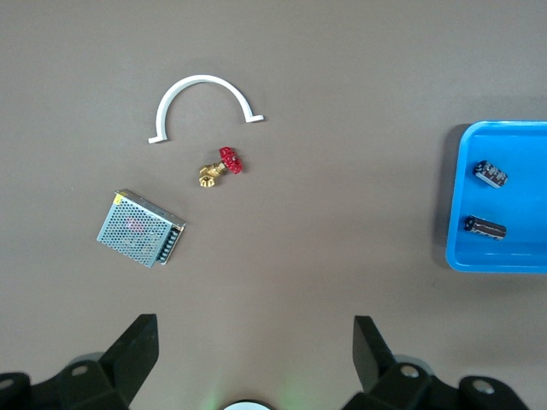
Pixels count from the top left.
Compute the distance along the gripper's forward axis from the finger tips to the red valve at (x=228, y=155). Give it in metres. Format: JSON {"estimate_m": 0.400}
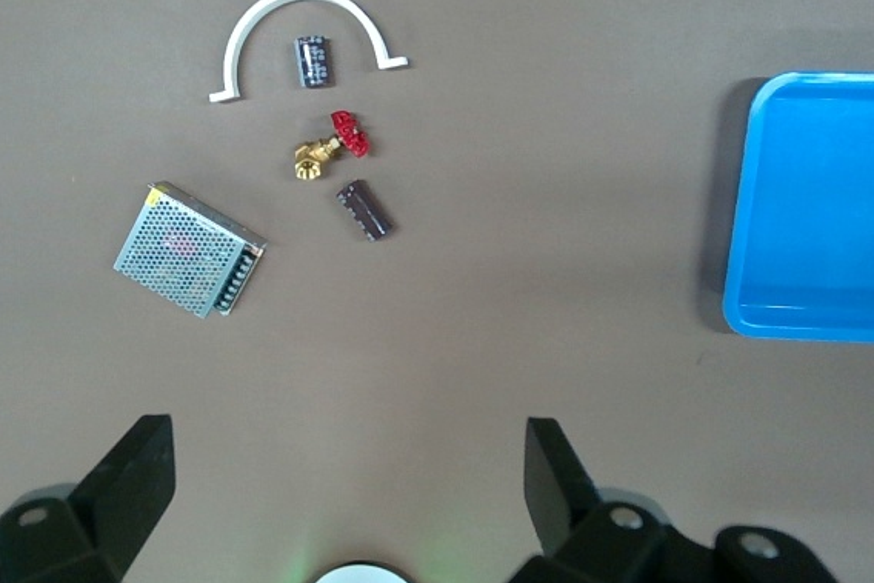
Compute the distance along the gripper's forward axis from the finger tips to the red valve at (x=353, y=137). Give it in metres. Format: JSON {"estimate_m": 0.423}
